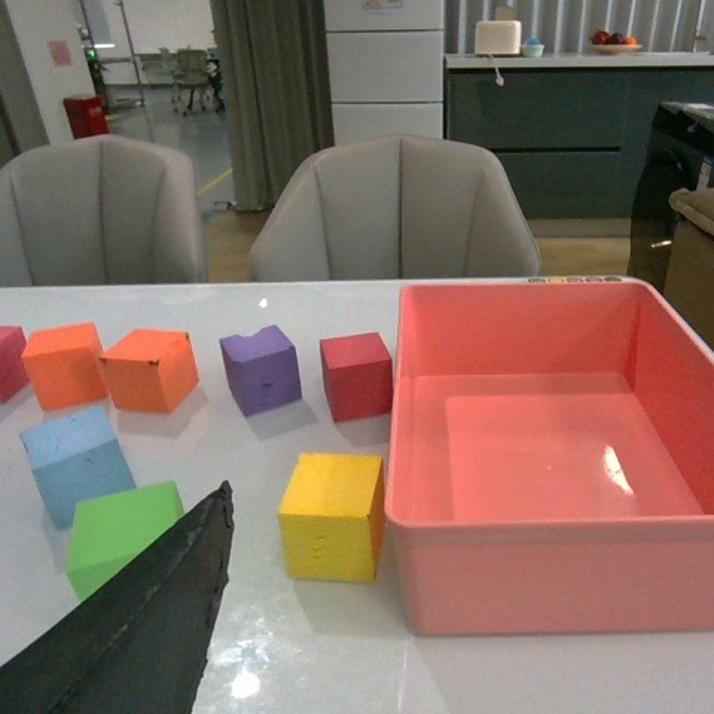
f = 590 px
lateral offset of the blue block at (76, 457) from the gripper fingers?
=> Left 0.255 m.
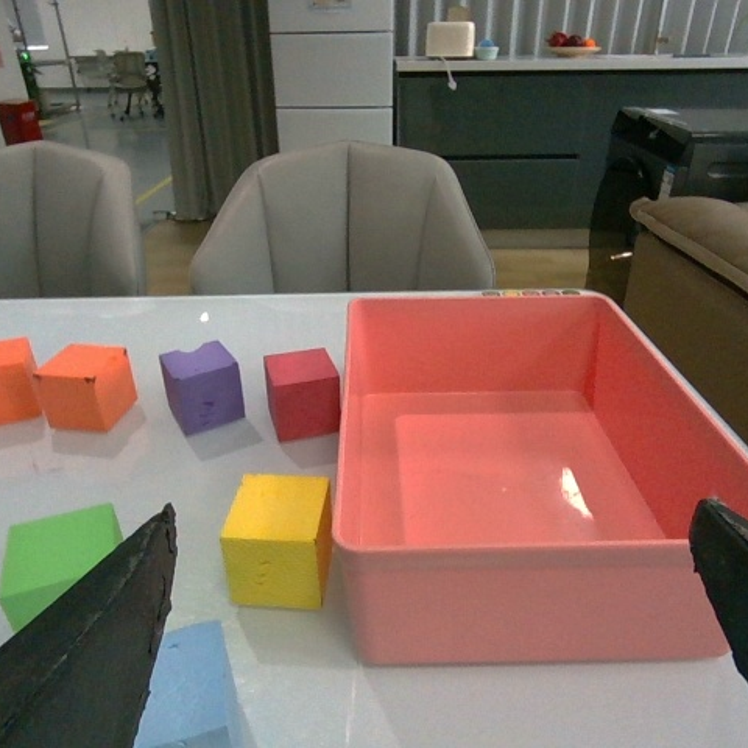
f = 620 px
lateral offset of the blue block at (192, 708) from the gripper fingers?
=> Left 0.084 m.
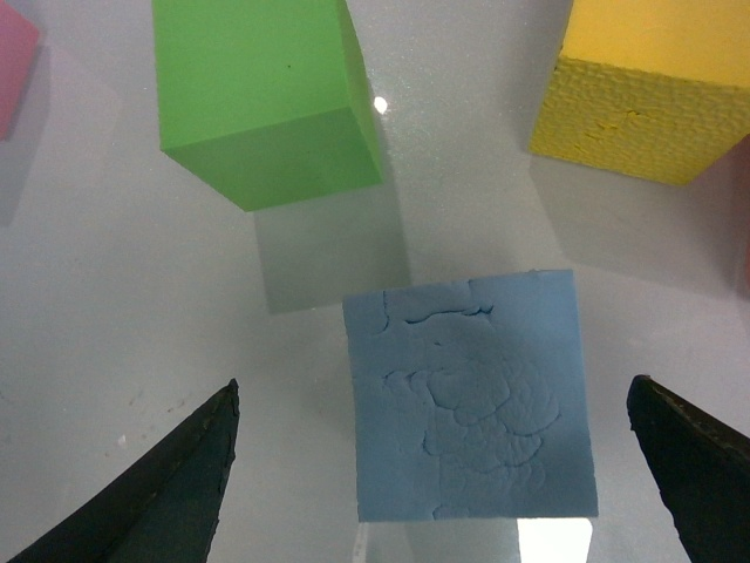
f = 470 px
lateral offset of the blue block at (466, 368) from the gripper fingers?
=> Right 0.015 m.
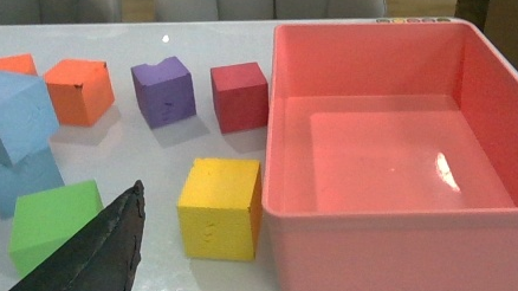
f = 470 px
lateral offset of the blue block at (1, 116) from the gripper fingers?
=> Left 0.249 m.
